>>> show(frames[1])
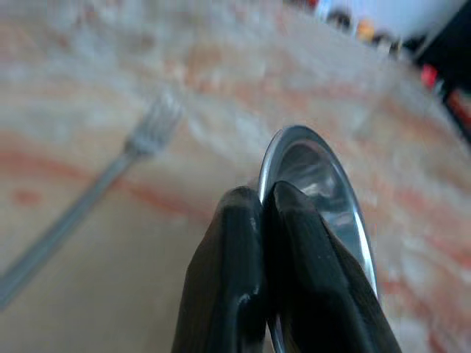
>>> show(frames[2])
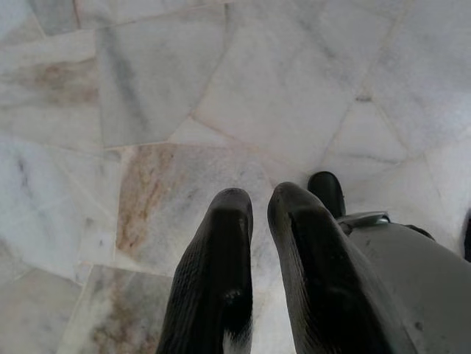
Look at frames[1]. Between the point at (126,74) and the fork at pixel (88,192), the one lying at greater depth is the point at (126,74).
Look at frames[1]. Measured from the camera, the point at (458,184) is 36 cm away.
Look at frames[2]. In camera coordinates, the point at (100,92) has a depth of 77 cm.
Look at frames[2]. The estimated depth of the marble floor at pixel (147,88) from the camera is 74 cm.
